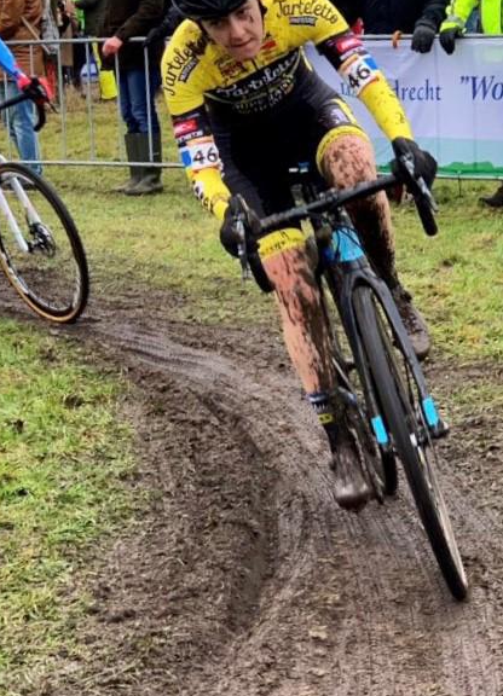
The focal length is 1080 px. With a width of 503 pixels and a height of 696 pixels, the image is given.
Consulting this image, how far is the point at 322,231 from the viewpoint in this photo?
3.89 m

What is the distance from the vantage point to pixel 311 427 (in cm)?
527

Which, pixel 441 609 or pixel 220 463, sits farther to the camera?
pixel 220 463

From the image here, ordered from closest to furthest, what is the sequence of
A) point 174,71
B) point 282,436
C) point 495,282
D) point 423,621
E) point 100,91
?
point 423,621 → point 174,71 → point 282,436 → point 495,282 → point 100,91

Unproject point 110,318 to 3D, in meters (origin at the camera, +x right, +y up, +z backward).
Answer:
(-0.94, 0.20, -7.12)

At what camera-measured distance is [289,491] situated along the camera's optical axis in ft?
15.1

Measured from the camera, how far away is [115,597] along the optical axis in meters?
3.69

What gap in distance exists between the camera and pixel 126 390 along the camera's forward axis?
226 inches

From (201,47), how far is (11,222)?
2830 millimetres

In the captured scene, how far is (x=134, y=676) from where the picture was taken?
324cm

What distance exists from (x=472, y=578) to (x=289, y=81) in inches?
81.8

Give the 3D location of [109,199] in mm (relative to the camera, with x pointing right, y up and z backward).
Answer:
(-1525, 1590, -11463)

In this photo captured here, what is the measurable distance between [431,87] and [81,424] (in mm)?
5996

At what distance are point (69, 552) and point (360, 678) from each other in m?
1.28

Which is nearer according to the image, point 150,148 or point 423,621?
point 423,621

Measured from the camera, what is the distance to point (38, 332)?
6.83 m

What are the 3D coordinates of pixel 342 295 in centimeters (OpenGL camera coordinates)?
(32, 19, -381)

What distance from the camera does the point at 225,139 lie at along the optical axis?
459cm

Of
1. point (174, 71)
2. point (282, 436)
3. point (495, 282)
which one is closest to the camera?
point (174, 71)

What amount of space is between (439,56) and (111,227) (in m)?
3.40

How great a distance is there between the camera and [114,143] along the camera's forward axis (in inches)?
545

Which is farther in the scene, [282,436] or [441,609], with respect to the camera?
[282,436]

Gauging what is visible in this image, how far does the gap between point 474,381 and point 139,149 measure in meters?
6.83
